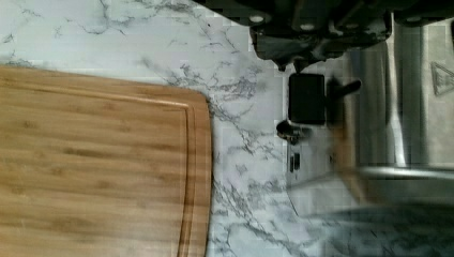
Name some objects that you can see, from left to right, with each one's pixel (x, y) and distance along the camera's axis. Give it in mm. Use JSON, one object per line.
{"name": "wooden cutting board", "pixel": [90, 166], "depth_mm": 333}
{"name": "stainless steel toaster", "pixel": [392, 142], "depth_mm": 194}

